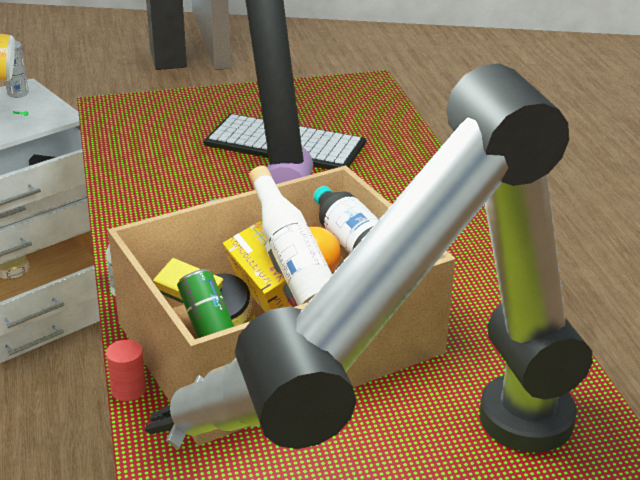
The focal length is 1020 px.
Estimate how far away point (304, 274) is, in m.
1.370
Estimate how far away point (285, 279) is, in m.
1.435
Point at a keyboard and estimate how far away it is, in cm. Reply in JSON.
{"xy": [313, 139], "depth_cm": 204.6}
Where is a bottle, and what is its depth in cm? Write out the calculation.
Location: (290, 239)
Edge pixels: (268, 241), (306, 223)
Apparent size = √((306 − 268)² + (241 − 223)²) = 42 px
Physical size ≈ 5.8 cm
Distance = focal length × physical size ÷ apparent size = 1020 × 5.8 ÷ 42 = 140.9 cm
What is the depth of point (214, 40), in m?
3.870
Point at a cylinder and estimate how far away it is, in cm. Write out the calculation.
Location: (126, 370)
Edge pixels: (122, 340), (129, 400)
Apparent size = √((129 − 122)² + (400 − 340)²) = 60 px
Physical size ≈ 8.5 cm
Distance = focal length × physical size ÷ apparent size = 1020 × 8.5 ÷ 60 = 144.5 cm
